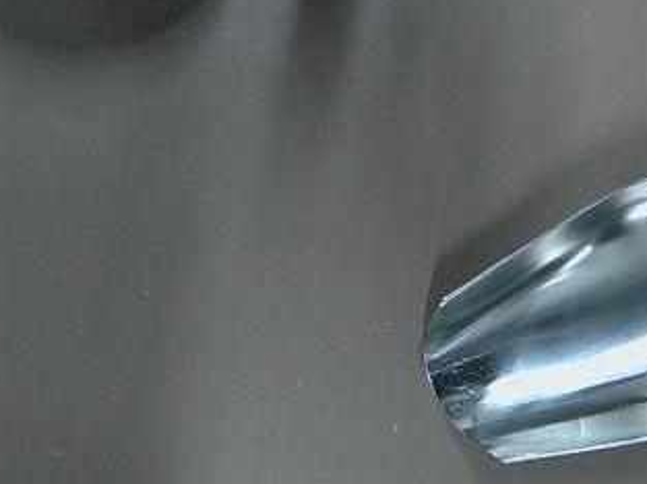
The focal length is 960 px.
Estimate depth: the metal scoop at (627,317). I need it in millimeters.
Answer: 372
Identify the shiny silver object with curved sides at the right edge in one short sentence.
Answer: It looks like a metal scoop.
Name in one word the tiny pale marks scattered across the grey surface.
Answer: Specks
Along the viewing direction, how far away is the point at (633,338)? I need it in millimeters.
Answer: 372
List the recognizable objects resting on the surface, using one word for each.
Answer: Scoop
